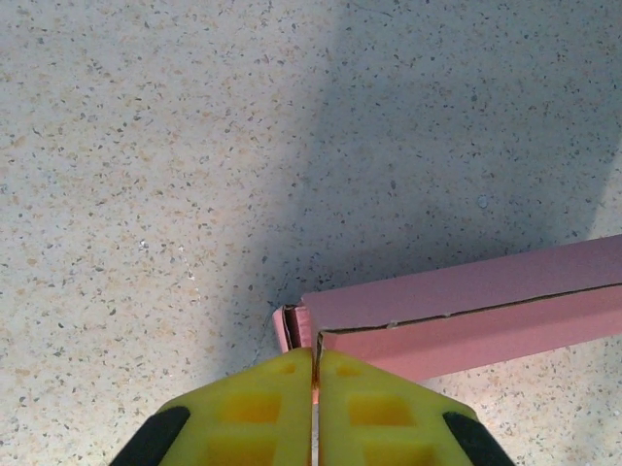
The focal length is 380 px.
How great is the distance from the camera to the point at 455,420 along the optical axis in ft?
0.198

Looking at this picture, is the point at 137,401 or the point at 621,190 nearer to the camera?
the point at 137,401

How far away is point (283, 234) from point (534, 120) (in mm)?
193

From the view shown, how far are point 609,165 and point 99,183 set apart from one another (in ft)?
1.127

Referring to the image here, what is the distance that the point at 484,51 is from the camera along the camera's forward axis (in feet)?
0.854

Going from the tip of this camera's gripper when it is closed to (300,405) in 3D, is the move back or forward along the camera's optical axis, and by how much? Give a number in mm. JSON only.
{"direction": "back", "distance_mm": 27}

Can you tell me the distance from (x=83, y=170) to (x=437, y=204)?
21.9cm

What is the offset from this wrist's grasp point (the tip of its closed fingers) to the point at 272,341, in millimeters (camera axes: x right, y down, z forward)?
(-24, 31, 135)

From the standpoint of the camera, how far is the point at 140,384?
8.50 inches

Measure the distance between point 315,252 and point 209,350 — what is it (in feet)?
0.282

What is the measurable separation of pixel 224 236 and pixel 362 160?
3.92 inches

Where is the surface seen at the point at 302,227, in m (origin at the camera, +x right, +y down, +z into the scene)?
(-0.005, -0.003, 0.235)

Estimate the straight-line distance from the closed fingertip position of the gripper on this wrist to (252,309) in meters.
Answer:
0.140

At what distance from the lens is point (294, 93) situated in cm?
23.9

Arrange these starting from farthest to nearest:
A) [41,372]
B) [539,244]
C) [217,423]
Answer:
1. [539,244]
2. [41,372]
3. [217,423]

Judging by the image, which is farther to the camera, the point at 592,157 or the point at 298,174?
the point at 592,157

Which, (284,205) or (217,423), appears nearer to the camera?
(217,423)

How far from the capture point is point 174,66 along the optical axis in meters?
0.229

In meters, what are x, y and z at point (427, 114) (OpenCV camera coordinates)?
(0.077, -0.079, 0.251)

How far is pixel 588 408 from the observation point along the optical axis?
257 millimetres

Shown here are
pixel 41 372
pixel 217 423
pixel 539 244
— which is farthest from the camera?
pixel 539 244

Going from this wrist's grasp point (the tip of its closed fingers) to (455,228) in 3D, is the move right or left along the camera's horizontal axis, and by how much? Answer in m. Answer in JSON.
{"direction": "right", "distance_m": 0.094}

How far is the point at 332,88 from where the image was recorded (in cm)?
24.3

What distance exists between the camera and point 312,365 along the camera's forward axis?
8.1cm

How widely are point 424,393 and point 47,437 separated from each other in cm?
23.3

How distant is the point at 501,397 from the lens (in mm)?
248

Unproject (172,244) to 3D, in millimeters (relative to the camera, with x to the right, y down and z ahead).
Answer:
(-82, 7, 223)
